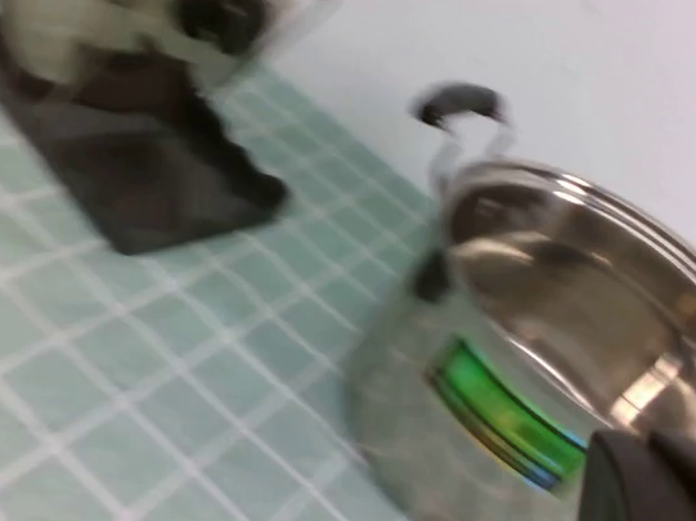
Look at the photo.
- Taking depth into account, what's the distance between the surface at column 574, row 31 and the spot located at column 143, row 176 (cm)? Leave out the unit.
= 32.0
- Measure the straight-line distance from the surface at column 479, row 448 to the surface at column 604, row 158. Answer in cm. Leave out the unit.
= 31.0
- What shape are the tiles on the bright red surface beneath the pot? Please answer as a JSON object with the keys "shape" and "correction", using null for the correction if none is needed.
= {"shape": "square", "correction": "The tiled surface is pale green, not bright red."}
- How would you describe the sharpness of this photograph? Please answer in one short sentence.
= The photograph is noticeably blurry.
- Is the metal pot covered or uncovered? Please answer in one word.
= Uncovered
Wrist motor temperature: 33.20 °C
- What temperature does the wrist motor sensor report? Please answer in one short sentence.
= The wrist motor temperature is 33.20 °C.
